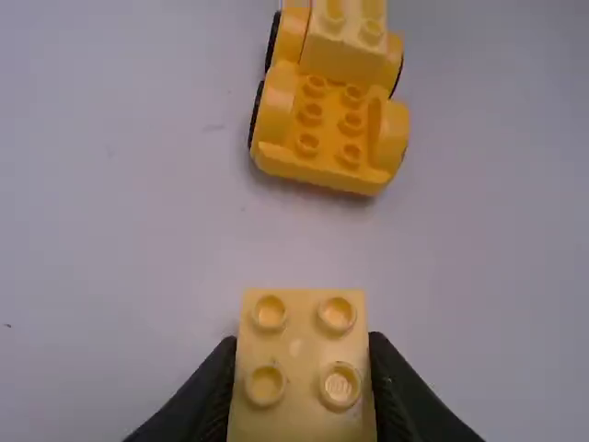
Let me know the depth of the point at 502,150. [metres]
0.191 meters

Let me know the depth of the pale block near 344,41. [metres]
0.138 meters

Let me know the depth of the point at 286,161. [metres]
0.129 meters

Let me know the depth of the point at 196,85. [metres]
0.164 meters

